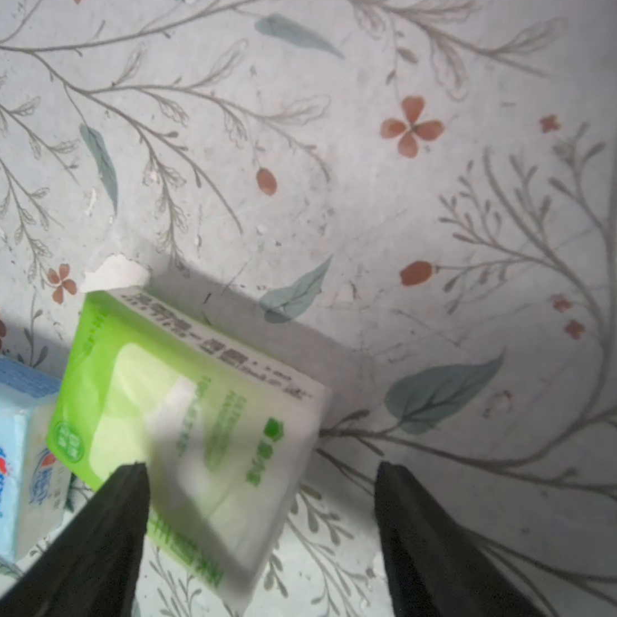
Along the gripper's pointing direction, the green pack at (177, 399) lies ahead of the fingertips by 9 mm.
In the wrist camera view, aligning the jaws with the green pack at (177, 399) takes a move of 21 mm left and 19 mm up.
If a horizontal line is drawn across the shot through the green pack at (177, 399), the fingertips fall below it.
